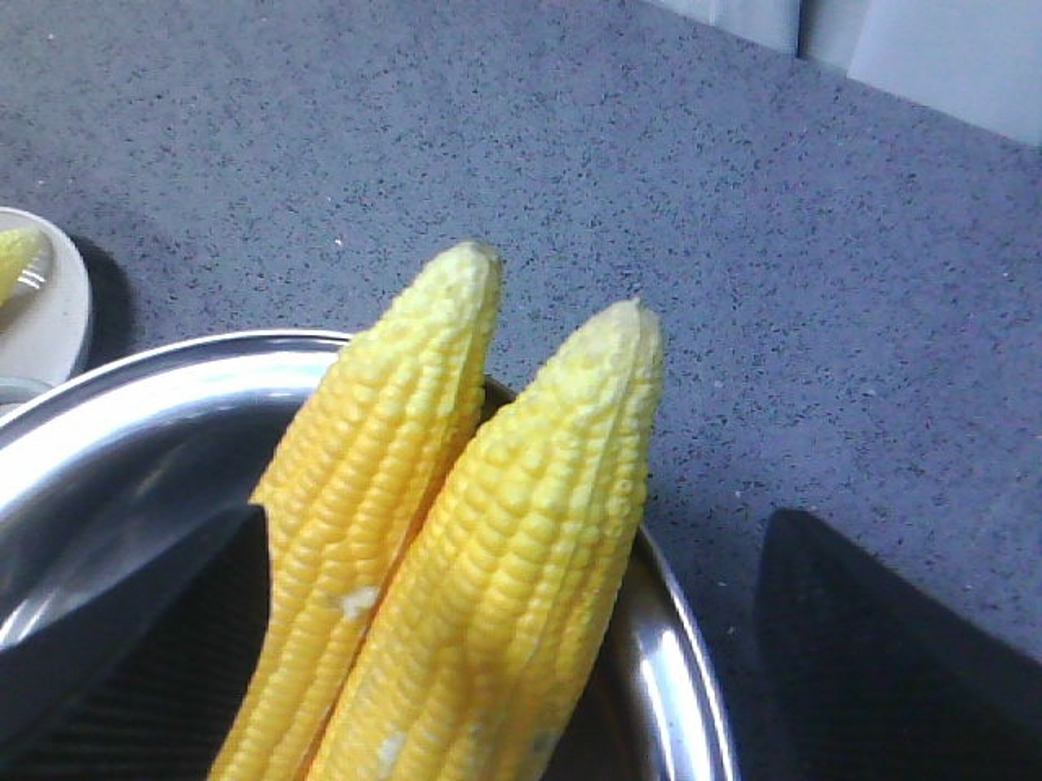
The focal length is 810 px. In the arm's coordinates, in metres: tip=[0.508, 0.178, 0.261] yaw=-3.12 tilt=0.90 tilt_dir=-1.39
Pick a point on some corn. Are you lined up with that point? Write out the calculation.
Corn: at (464, 684)
Spot straight below the gripper: (564, 633)
Error right in the image: about -0.021 m
Error up in the image: about -0.009 m
Image right, in the arm's axes = (cos(yaw), sin(yaw)) = (cos(-3.12), sin(-3.12)) = (-1.000, -0.022)
Image up, in the arm's axes = (-sin(yaw), cos(yaw)) = (0.022, -1.000)
Move = error right * image right + error up * image up = -0.021 * (-1.000, -0.022) + (-0.009) * (0.022, -1.000) = (0.021, 0.009) m
New position = tip + move = (0.508, 0.178) + (0.021, 0.009) = (0.529, 0.187) m
Distance to move = sqrt(0.021^2 + 0.009^2) = 0.023 m
Lined up (within 0.02 m)? 0.023 >= 0.02, so no
